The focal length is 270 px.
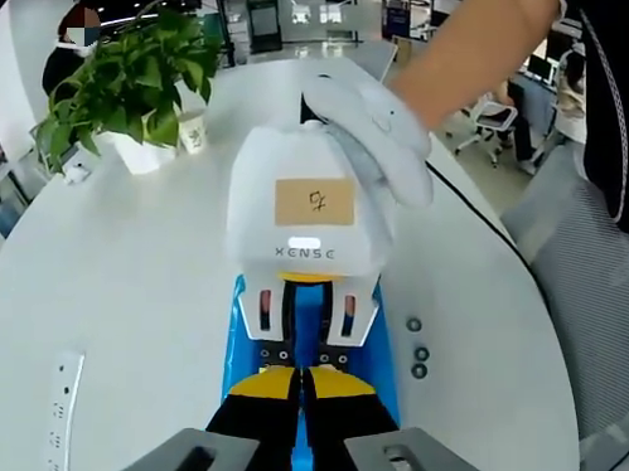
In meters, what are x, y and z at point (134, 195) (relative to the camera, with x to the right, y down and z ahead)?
(-0.338, -0.080, 0.415)

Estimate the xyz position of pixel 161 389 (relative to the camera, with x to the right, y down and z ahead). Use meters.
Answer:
(-0.144, 0.147, 0.192)

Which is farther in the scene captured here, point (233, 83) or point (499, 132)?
point (499, 132)

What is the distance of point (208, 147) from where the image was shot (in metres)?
0.517

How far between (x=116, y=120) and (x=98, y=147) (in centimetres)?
57.4

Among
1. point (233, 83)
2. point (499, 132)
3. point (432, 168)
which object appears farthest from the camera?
point (499, 132)

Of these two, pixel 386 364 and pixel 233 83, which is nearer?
pixel 386 364

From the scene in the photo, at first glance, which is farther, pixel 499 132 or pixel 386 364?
pixel 499 132

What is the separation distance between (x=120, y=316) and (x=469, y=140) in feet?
8.243

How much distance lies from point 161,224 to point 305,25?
6044 millimetres

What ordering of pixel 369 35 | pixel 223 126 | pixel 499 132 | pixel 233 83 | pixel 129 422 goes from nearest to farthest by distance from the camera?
pixel 129 422, pixel 223 126, pixel 233 83, pixel 499 132, pixel 369 35

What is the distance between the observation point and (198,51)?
0.343 metres

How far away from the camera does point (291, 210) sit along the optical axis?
8.2 centimetres

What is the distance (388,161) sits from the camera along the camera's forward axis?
80mm

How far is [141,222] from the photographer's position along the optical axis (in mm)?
361

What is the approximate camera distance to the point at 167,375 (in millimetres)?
202

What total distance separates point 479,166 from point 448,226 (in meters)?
1.946

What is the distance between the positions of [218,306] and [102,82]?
396 mm

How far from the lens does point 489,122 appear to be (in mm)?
1589

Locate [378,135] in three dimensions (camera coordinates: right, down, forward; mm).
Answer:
(20, -31, 78)

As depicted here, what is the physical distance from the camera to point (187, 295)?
0.269m

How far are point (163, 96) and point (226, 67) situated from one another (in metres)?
1.386

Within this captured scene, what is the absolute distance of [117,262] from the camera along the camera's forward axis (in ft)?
0.994
